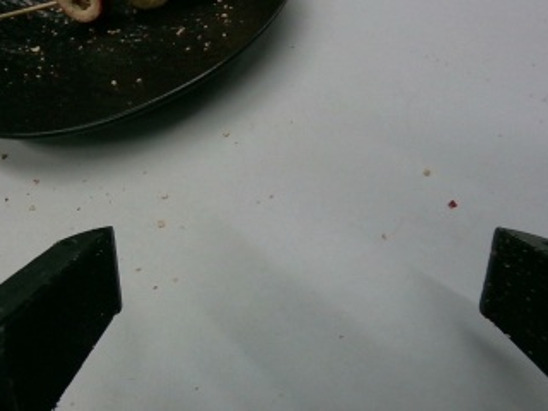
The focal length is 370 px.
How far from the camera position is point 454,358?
0.104 meters

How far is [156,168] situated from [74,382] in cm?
8.7

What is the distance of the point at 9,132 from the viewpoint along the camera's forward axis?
0.159 meters

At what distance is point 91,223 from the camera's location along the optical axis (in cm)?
15.3

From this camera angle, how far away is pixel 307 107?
0.553 feet

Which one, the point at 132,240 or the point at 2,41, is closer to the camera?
the point at 132,240

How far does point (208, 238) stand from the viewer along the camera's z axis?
0.139 meters

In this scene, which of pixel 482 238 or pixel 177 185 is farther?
pixel 177 185

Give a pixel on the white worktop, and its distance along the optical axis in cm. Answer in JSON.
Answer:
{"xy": [381, 110], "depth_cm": 16.0}

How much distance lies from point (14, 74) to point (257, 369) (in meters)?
0.210

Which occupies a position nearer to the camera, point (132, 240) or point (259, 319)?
point (259, 319)

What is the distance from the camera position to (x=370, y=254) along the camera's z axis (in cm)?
12.5

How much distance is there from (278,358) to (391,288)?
0.041m

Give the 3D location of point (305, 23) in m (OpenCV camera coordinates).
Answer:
(0.017, -0.101, 0.205)

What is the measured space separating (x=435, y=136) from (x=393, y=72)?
0.042 meters

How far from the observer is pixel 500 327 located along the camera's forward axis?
3.21 inches

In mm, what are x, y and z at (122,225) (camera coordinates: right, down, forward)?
(-62, 8, 150)

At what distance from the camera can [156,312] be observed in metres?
0.126
